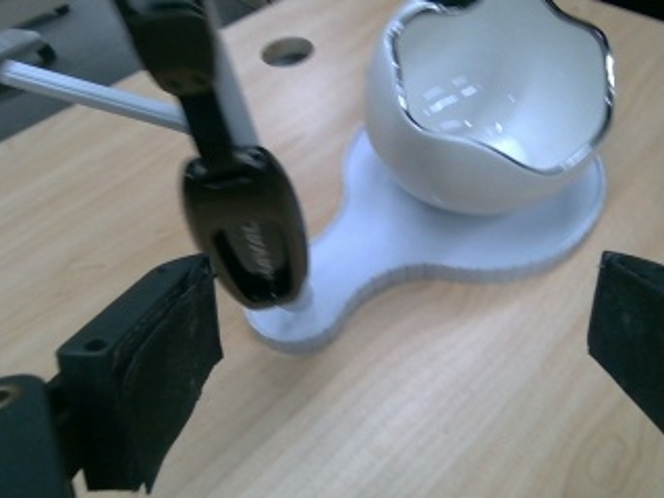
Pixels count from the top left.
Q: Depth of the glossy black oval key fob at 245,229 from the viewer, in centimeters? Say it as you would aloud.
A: Seventeen centimetres.
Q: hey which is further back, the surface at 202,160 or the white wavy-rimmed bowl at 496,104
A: The white wavy-rimmed bowl at 496,104.
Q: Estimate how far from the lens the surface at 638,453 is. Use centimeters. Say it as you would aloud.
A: Twenty centimetres.
